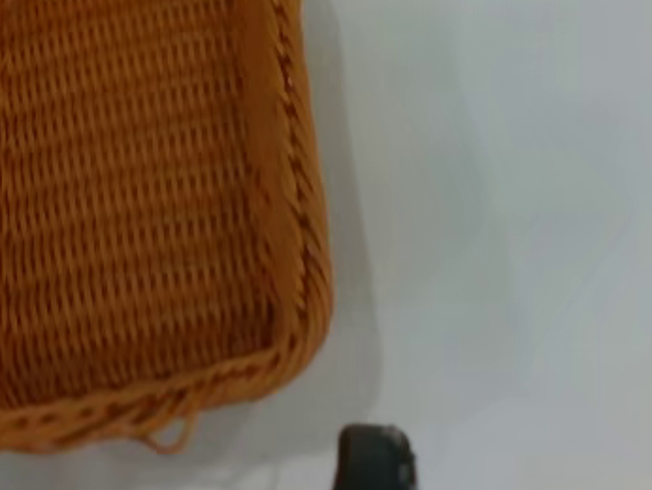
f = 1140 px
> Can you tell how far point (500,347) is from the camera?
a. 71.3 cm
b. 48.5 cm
b
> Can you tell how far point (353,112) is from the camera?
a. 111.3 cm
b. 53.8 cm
b
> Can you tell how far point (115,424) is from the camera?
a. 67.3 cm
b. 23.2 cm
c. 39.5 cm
c
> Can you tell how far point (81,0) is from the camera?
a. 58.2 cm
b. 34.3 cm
a
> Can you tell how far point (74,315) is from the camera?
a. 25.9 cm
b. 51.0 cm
b
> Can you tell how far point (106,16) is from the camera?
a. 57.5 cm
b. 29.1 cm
a
